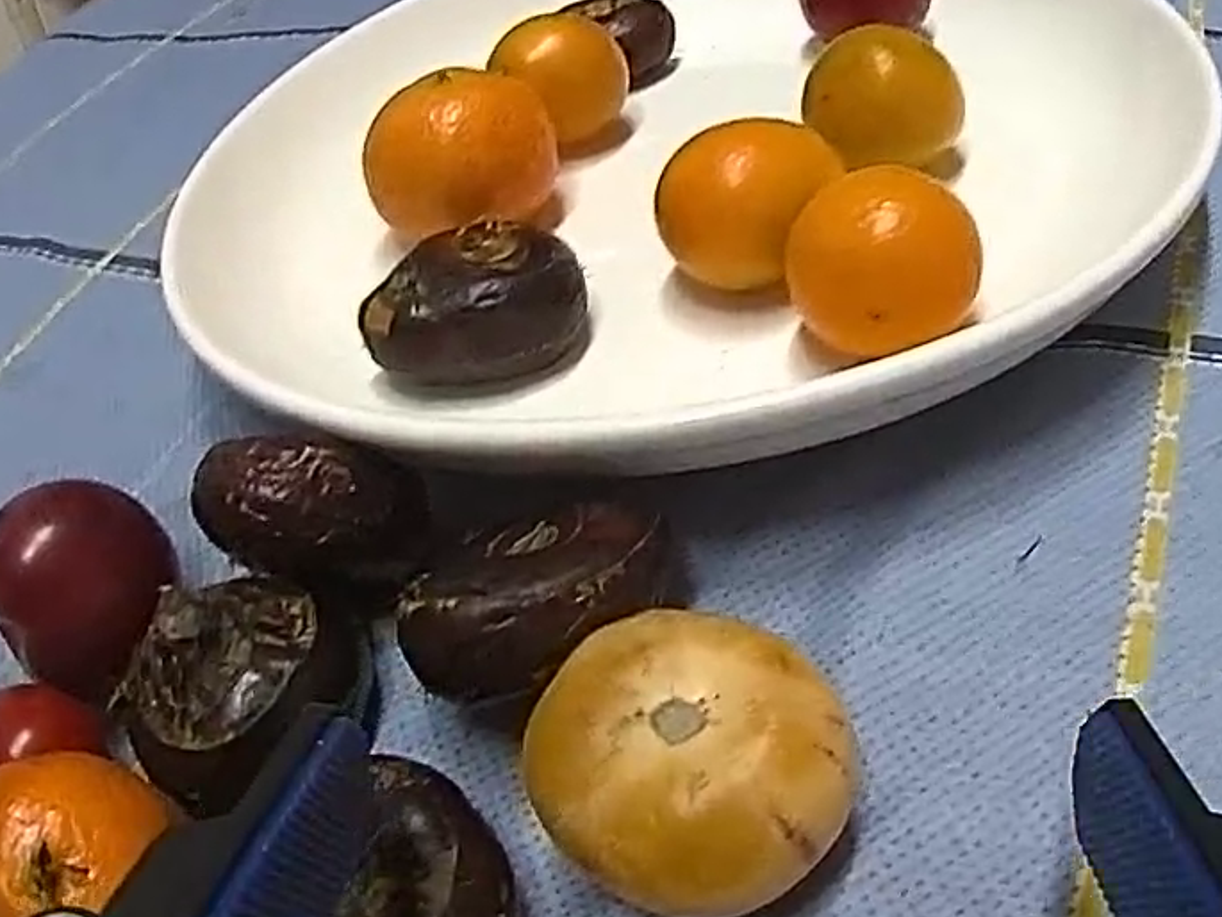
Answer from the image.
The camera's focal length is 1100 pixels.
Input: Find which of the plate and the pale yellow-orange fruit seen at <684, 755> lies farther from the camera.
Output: The plate
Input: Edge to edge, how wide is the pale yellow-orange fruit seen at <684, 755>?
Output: 4 centimetres
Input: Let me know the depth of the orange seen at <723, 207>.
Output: 21 centimetres
